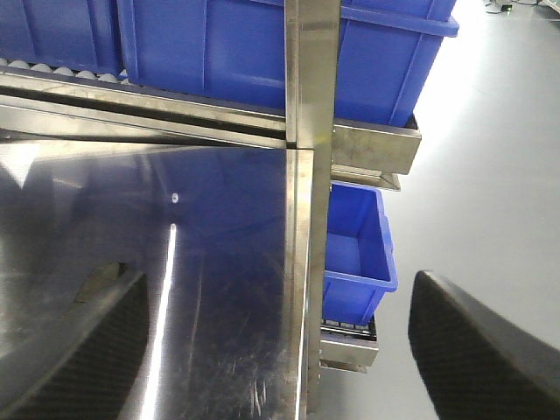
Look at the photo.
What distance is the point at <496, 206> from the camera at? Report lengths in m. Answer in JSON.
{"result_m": 1.679}
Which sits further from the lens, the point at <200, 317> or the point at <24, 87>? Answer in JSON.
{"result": "point at <24, 87>"}
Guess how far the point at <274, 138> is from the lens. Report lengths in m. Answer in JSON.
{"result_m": 0.631}
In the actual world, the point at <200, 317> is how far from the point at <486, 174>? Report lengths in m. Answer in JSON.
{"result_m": 1.749}
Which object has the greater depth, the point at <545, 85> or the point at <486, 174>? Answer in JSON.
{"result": "point at <545, 85>"}
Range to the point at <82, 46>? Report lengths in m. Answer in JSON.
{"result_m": 0.688}
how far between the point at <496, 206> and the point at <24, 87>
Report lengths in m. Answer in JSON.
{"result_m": 1.608}
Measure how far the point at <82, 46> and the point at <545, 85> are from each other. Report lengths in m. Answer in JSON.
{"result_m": 2.605}
